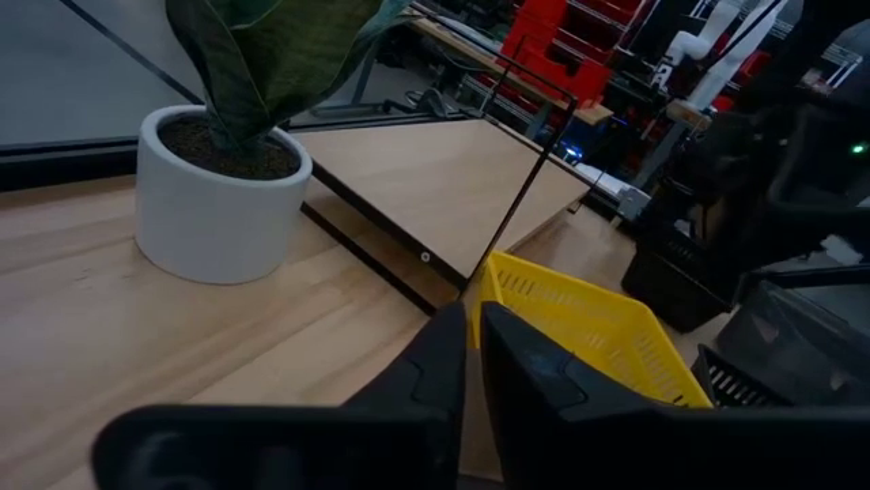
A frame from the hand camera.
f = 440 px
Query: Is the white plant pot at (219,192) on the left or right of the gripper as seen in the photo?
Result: left
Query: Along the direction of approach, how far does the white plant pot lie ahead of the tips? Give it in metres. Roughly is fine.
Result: 0.13
